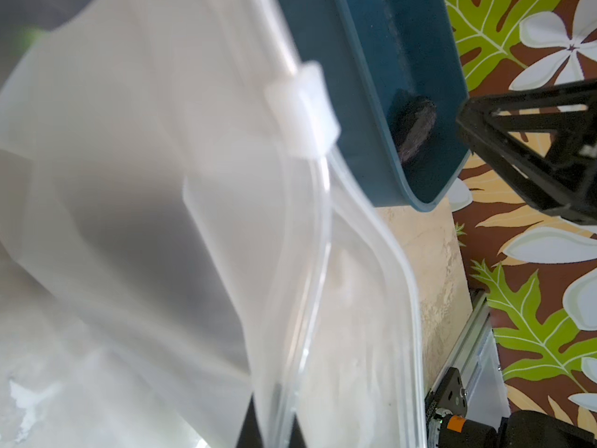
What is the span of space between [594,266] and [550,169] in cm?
45.7

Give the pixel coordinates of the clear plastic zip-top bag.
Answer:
[168,194]

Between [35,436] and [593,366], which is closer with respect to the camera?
[35,436]

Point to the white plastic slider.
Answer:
(301, 114)

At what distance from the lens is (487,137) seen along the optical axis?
21.0 cm

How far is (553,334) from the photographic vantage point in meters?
0.577

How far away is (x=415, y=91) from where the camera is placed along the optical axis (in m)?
0.451

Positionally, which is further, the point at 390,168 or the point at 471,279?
the point at 471,279

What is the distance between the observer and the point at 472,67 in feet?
1.789

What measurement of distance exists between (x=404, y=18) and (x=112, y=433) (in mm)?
503

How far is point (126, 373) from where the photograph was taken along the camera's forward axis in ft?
0.557

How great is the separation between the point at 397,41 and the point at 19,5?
16.67 inches

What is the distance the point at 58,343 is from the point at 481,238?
0.654 m

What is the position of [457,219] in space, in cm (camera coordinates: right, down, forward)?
(30.2, -0.8, 62.9)

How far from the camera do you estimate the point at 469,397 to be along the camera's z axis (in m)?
0.515

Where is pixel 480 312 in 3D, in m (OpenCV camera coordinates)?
(0.334, 0.154, 0.608)

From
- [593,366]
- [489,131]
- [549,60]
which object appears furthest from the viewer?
[593,366]

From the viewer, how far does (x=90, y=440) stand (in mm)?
154

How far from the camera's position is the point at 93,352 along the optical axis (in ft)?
0.522
